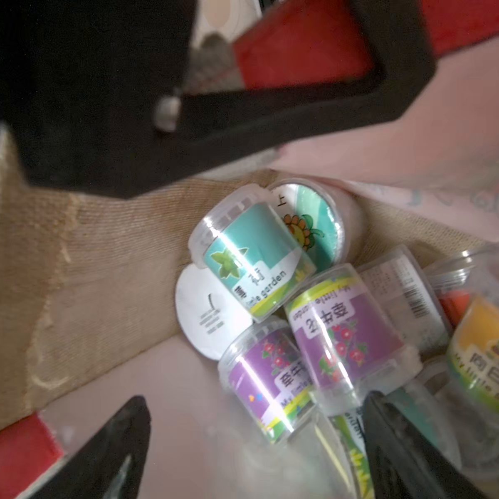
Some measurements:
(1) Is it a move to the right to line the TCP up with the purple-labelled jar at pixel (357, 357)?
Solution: Yes.
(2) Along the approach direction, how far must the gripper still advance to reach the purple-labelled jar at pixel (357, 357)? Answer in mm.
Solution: Roughly 47 mm ahead of the tips.
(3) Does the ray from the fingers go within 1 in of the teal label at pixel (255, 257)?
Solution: Yes.
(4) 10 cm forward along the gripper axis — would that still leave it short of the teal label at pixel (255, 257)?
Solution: No.
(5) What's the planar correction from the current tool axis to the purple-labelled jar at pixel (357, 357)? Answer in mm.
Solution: Move the gripper 54 mm to the right and 28 mm down.
